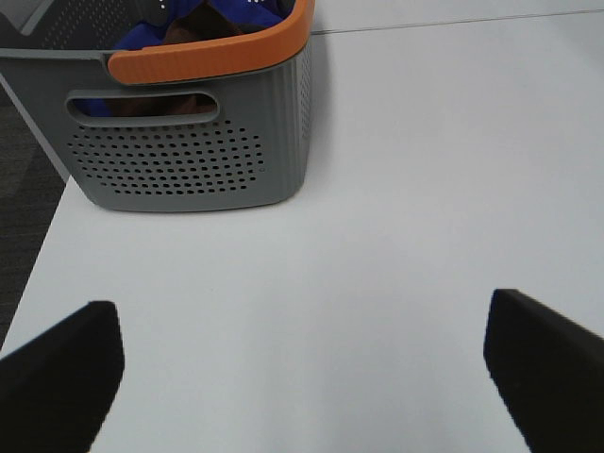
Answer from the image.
Estimate, in the real 3D scene, the distance from the spot at (501, 116) to the spot at (136, 215). Round it.
Answer:
17 inches
From where this photo was taken, how far away is the spot at (597, 151)? Round it.
Answer:
20 inches
How far off is the spot at (503, 226) from the spot at (49, 136)? Round it.
Answer:
16 inches
Find the depth of the spot at (136, 215). Round it.
Answer:
19 inches
The spot at (120, 363) or the spot at (501, 116): which one is nearer the camera?
Answer:
The spot at (120, 363)
What depth does the camera see the spot at (588, 342) at? Round it.
Answer:
4 inches
